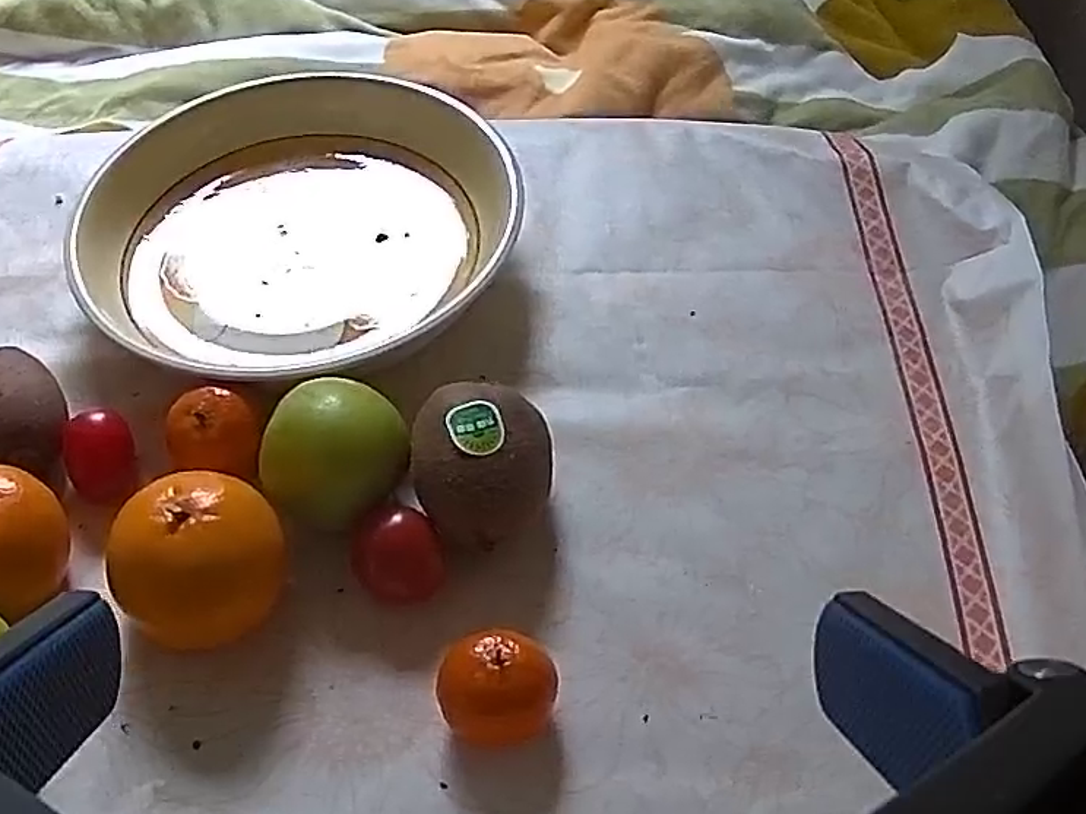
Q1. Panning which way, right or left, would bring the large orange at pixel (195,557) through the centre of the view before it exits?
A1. left

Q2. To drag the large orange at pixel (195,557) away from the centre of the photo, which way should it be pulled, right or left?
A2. left

